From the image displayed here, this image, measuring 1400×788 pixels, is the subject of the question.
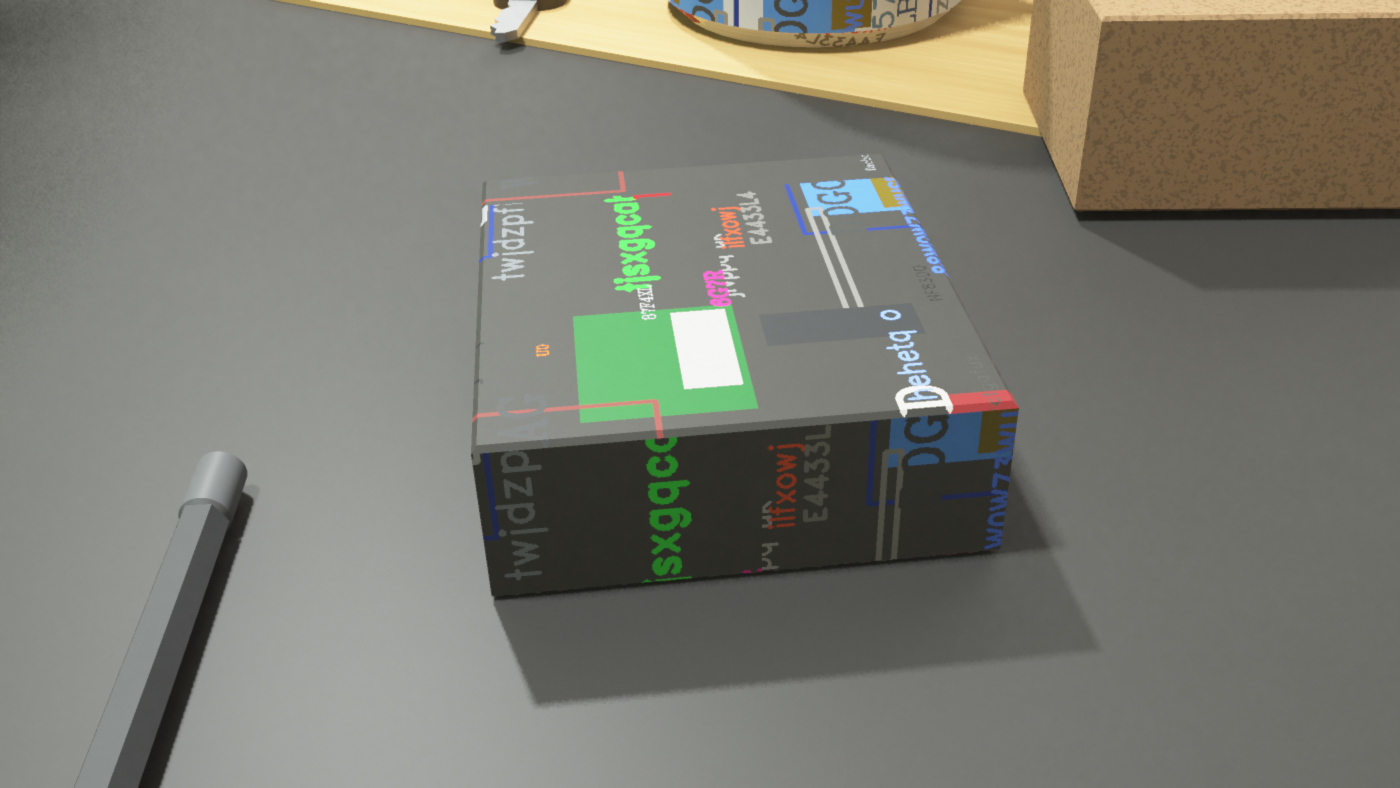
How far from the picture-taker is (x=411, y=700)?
0.18 m

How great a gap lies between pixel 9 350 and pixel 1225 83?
23.8 cm

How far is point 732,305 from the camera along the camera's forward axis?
21.0 cm

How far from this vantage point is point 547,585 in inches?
7.69

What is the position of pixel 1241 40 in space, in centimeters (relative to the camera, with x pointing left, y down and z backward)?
(-10.5, -6.8, -26.5)

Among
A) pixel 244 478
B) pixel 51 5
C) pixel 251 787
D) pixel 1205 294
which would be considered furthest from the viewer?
pixel 51 5

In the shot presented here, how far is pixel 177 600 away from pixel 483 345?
0.06 metres

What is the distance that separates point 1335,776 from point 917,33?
25.7cm

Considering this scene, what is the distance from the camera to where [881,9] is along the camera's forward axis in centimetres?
36.1

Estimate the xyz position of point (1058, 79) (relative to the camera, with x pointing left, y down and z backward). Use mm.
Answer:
(-79, -69, -301)

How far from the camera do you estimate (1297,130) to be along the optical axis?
275 mm

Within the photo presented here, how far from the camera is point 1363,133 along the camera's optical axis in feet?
0.90

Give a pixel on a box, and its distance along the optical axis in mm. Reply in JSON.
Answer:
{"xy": [725, 378], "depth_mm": 193}

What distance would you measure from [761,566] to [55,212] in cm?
19.5

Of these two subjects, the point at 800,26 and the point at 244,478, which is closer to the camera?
the point at 244,478

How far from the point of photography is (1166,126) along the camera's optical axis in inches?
10.84

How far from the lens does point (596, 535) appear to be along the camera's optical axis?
191mm

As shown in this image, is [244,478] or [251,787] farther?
[244,478]
